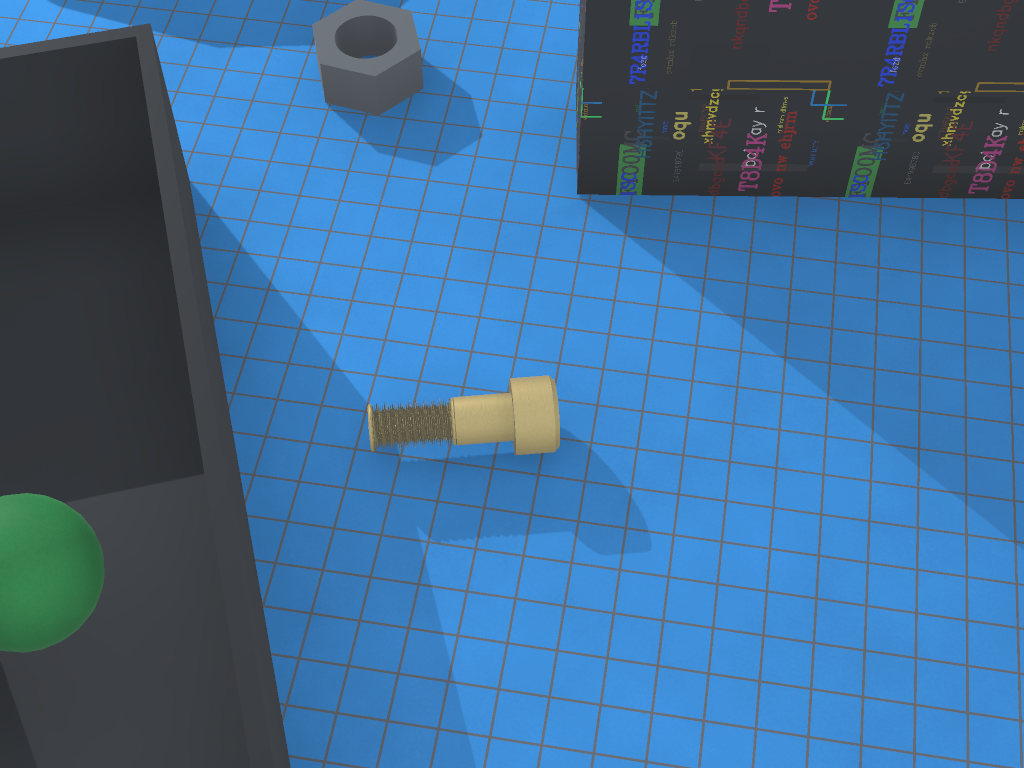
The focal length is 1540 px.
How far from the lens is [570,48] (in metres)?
0.61

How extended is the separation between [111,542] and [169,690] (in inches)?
2.17

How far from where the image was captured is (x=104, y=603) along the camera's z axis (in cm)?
46.4

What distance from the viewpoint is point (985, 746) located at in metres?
0.44

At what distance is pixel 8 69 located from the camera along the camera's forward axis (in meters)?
0.50

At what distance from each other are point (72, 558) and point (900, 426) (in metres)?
0.27

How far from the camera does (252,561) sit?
45.9cm

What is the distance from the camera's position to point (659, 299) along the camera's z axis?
53.7 centimetres

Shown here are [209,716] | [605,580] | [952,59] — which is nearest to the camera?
[209,716]

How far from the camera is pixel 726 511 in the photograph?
0.49 meters

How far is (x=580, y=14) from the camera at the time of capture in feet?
1.80

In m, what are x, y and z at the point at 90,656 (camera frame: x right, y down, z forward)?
(-0.125, 0.081, 0.454)

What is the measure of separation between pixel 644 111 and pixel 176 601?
0.23m

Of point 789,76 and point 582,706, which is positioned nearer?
point 582,706

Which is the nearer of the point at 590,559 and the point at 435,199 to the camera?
the point at 590,559

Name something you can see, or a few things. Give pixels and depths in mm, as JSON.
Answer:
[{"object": "nut", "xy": [368, 39], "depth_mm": 602}]

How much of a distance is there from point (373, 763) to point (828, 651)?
0.14 metres

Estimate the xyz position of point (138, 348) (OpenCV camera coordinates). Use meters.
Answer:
(-0.127, -0.012, 0.521)
